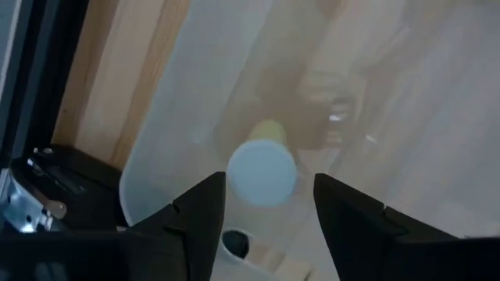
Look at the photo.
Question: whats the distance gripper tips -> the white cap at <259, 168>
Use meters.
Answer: 0.014 m

